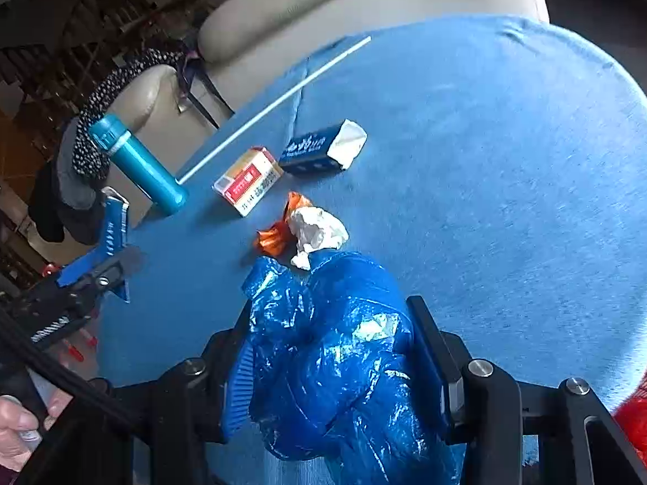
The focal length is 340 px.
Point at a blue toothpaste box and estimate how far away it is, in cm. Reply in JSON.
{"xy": [331, 149], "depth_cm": 36.9}
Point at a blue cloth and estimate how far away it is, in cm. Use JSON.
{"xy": [509, 186], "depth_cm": 25.6}
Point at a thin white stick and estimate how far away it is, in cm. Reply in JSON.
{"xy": [368, 38], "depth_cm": 70.5}
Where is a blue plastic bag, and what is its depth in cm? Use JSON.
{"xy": [331, 337], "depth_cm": 8.4}
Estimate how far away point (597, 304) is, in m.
0.158
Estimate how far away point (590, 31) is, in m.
1.274
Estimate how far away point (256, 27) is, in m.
0.730
